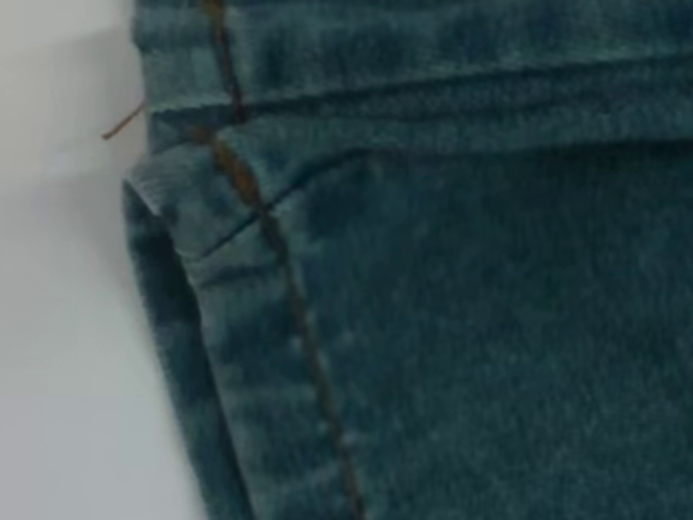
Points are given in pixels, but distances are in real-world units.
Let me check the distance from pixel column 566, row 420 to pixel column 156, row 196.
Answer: It comes to 7.6 centimetres.
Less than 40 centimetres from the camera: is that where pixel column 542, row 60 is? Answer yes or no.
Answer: Yes
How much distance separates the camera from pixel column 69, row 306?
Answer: The depth is 22.6 centimetres.
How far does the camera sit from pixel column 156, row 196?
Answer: About 21.5 centimetres.
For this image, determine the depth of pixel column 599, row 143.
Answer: It's about 22.4 centimetres away.
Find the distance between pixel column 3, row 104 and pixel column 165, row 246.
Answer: Somewhere around 3.8 centimetres.
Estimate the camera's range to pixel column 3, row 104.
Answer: About 23.2 centimetres.
